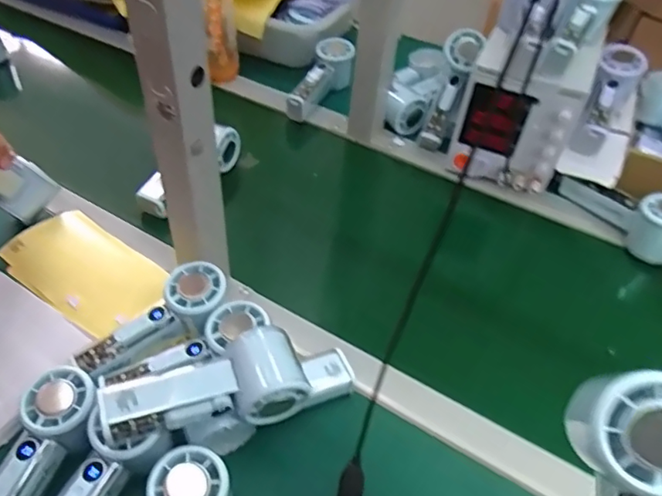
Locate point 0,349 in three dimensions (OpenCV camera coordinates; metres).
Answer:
(-0.307, 0.094, 0.488)

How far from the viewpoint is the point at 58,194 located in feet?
2.091

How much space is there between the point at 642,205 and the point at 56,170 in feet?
3.666

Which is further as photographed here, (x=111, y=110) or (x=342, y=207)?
(x=111, y=110)

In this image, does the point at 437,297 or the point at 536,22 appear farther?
the point at 437,297

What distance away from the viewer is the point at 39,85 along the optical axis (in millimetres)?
1014

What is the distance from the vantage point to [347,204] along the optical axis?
907mm

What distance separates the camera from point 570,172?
0.694 meters

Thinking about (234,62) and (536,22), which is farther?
(234,62)

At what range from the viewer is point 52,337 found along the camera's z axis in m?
0.528

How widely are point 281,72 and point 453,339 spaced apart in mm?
522

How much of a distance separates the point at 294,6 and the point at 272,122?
0.715 feet

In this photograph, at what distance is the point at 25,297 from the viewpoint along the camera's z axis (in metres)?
0.502

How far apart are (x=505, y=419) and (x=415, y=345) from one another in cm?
17.1

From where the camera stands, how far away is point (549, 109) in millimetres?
642

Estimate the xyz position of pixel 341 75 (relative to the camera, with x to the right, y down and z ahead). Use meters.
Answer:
(0.015, -0.269, 0.876)

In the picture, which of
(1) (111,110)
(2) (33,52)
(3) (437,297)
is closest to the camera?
(3) (437,297)

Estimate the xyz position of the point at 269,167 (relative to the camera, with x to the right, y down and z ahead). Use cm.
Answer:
(-9.9, -12.9, 89.1)

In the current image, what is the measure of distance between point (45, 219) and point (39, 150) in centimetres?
59.4

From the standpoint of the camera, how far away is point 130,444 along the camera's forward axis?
392mm

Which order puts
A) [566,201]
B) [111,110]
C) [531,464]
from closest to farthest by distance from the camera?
1. [531,464]
2. [566,201]
3. [111,110]

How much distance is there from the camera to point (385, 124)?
80.5 centimetres

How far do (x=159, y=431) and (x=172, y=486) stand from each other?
0.044 metres
